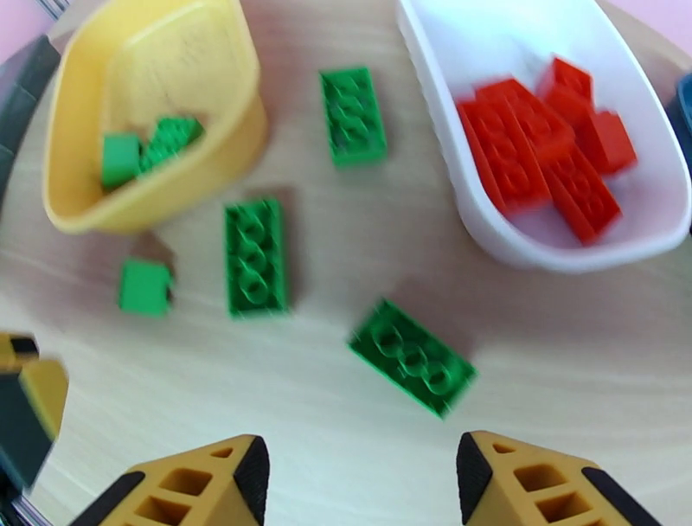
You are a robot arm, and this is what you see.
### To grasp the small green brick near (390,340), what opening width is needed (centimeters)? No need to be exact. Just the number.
3

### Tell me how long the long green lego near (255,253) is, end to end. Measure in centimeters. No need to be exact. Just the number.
6

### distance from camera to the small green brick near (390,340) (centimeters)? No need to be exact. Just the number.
18

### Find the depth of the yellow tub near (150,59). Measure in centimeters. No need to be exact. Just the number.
24

